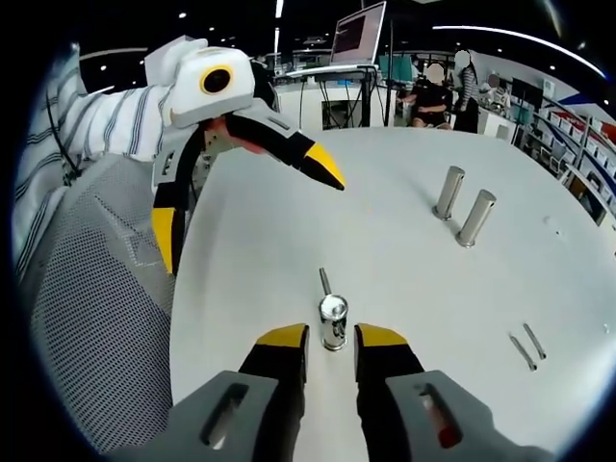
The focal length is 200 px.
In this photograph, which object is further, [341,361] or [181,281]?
[181,281]

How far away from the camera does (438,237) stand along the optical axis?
0.195 m

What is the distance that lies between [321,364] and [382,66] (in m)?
2.069

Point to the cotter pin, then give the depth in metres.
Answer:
(324,281), 0.165 metres

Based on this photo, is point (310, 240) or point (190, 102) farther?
point (310, 240)

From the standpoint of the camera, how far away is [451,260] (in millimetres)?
173

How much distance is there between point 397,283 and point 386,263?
0.90 inches

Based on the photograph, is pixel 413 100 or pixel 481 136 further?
pixel 413 100

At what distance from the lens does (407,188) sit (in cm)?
26.2

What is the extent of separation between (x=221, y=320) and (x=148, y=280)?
0.108m

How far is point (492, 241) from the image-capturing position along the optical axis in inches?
7.27

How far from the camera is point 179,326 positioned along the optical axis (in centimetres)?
13.6

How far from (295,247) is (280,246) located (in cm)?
1.5

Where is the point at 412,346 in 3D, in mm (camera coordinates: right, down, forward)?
(66, 80, 122)

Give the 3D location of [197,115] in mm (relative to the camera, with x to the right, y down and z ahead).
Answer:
(-105, -103, 128)

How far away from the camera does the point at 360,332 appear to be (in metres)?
0.099

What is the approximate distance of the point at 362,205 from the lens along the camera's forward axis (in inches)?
9.33

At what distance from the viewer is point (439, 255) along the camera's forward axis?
0.178 m
